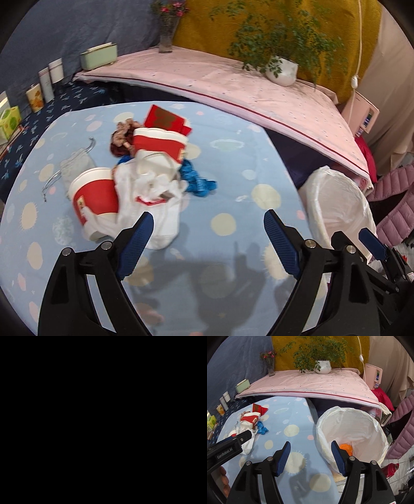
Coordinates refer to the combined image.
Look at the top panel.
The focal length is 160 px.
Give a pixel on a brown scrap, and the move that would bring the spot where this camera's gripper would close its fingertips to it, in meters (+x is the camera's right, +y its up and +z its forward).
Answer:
(121,137), offset (-0.143, 0.086, 0.106)

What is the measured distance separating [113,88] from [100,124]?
15.18 inches

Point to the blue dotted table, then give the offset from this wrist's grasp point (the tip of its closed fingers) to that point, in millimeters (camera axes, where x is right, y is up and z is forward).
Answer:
(233, 181), offset (43, 13, 131)

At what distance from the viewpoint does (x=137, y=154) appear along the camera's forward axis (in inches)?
7.33

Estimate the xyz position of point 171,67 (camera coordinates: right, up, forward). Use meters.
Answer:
(-0.152, 0.417, 0.556)

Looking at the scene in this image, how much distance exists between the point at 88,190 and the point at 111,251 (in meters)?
0.148

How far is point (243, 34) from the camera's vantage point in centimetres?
51.2

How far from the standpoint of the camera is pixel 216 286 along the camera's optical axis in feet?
0.501

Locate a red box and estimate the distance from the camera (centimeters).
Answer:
(165, 119), 29.2 centimeters

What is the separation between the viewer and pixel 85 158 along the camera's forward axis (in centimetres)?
23.2

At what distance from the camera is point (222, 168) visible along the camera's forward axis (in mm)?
276

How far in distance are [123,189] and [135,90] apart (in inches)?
21.97

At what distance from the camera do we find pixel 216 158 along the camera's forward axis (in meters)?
0.291

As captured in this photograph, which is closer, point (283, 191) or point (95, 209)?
point (95, 209)

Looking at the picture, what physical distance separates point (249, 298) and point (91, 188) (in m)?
0.246

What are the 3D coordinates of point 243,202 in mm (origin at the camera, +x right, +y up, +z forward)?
(55, -52, 237)

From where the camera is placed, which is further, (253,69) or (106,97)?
(253,69)

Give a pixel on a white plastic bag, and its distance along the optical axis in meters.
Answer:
[153,191], 0.188 meters

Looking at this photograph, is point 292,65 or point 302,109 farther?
point 292,65

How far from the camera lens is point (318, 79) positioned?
26.42 inches

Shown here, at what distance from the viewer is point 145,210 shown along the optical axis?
0.173 metres

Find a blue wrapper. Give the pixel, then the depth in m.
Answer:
[199, 178], 0.228 m
